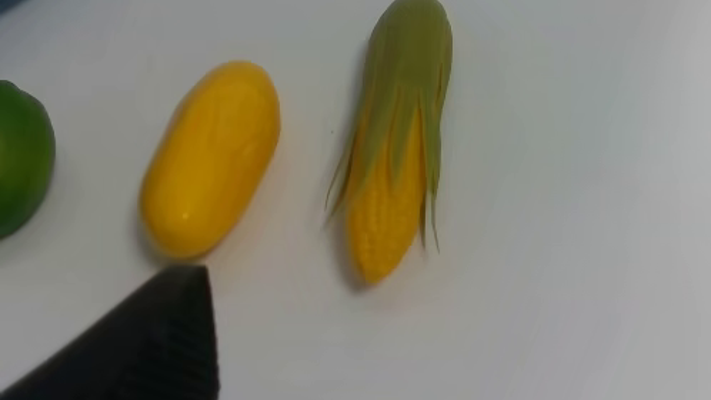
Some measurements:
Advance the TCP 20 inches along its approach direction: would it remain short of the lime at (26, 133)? Nope
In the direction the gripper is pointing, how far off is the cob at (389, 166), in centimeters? 28.4 centimeters
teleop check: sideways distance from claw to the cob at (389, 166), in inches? Left 1.4 inches
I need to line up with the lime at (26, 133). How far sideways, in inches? Left 8.7 inches
